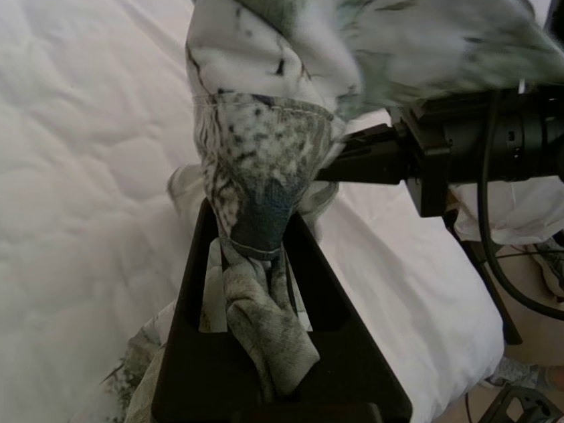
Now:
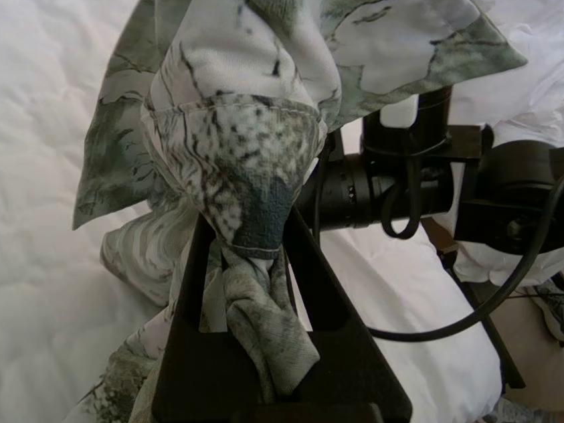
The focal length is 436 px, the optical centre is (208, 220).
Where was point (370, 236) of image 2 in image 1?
[371, 195]
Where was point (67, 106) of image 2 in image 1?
[31, 60]
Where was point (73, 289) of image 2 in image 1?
[45, 263]
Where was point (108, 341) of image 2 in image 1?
[85, 318]
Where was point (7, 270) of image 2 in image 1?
out of view
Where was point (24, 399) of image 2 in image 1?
out of view
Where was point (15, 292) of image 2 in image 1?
out of view
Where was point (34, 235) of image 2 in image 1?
out of view
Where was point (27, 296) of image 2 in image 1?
out of view
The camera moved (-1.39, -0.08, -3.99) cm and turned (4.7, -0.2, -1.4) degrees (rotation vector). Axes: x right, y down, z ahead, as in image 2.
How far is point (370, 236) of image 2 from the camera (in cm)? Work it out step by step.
Match in image 1: (371, 195)
Lens distortion: small
Without the rotation = (371, 195) rotated by (-4.7, 0.2, 1.4) degrees = (373, 235)
Disparity in x = 373 - 370 = 3 px, too small to triangulate
Estimated depth ~ 61.9 cm
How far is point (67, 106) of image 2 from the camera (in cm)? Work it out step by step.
Match in image 1: (31, 60)
Lens distortion: small
Without the rotation = (31, 60) rotated by (-4.7, 0.2, 1.4) degrees = (41, 96)
Disparity in x = 41 - 67 = -26 px
Pixels from centre = 41 - 208 = -167 px
Depth = (focal length * move right - pixels from centre * move ahead) / disparity = (436 * (-1.39) - (-167) * (-3.99)) / (-26) = (-606.04 - 666.33) / (-26) = -1272.37 / (-26) = 48.9 cm
